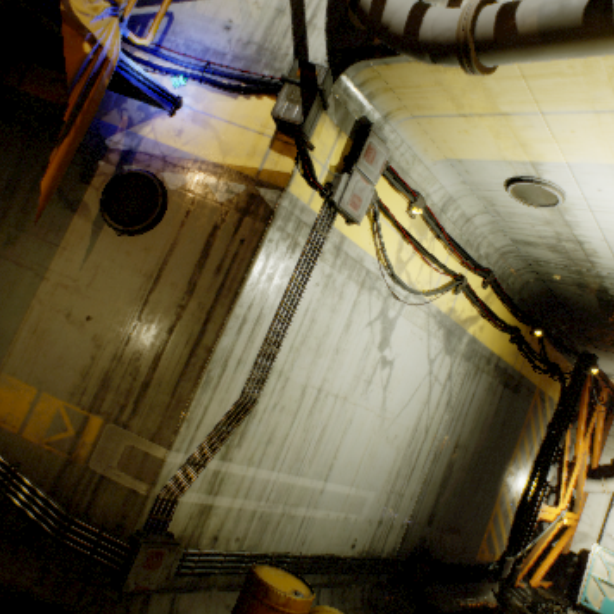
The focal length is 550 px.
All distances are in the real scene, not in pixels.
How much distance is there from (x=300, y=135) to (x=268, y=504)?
488cm

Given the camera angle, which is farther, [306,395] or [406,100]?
[306,395]

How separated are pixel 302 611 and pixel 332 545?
113 inches

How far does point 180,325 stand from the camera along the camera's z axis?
6.47m

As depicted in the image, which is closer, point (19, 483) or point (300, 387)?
point (19, 483)

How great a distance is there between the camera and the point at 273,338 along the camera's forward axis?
22.8ft

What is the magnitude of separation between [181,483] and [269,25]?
5763 millimetres

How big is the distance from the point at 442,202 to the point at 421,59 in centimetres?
393

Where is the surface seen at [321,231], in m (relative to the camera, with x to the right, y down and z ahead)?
(0.19, -0.98, 7.14)

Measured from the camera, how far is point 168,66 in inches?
277

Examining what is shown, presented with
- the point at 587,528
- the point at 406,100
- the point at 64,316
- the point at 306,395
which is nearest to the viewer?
the point at 64,316

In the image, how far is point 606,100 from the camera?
5.57 meters

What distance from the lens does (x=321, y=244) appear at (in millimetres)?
7217

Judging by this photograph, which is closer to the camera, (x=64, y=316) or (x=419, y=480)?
(x=64, y=316)

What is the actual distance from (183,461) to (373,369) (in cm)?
344

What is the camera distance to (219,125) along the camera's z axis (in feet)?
22.4

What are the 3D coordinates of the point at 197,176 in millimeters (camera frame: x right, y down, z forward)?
(-1348, -1604, 6746)

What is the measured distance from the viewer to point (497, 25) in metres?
4.58

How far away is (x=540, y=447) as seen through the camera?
48.6ft

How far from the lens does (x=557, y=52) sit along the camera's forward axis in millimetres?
4395

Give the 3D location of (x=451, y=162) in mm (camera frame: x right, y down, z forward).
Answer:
(2153, -2163, 8213)

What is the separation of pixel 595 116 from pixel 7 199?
275 inches

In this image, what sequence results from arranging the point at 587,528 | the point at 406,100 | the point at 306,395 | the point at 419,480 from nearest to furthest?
1. the point at 406,100
2. the point at 306,395
3. the point at 419,480
4. the point at 587,528
